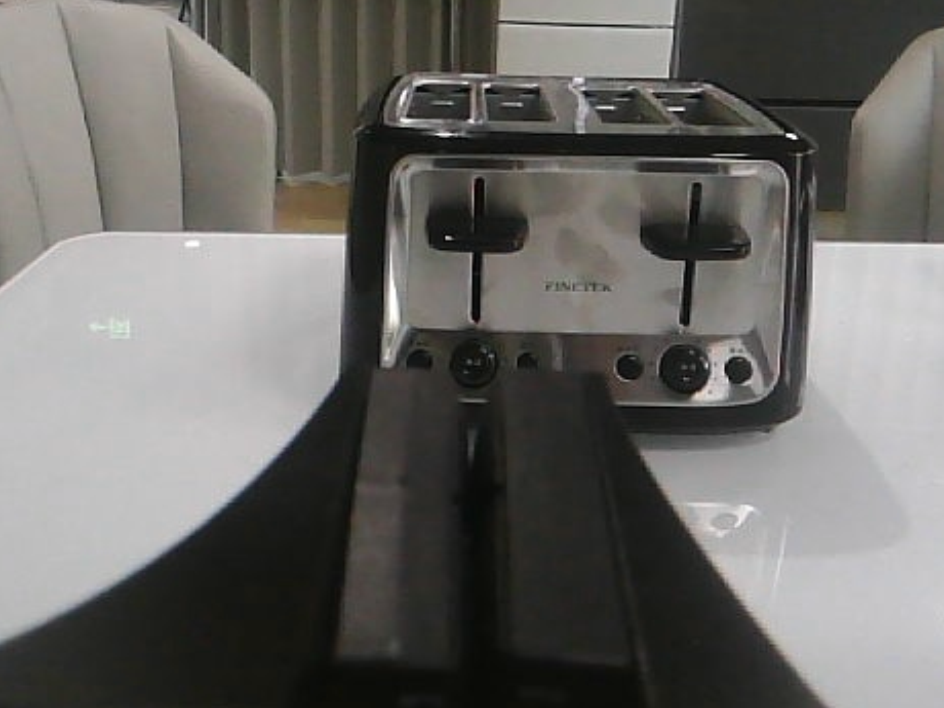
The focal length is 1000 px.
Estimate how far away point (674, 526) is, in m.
0.088
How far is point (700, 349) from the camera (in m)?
0.554
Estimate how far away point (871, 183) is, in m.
1.707
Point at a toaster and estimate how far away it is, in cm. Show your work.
Location: (608, 226)
Edge pixels: (347, 237), (808, 264)
Size in pixels = √((808 − 347)² + (264 − 237)²) = 462 px
Actual size ≈ 25.0 cm
Depth = focal length × actual size / size in pixels = 1000 × 25.0 / 462 = 54.1 cm
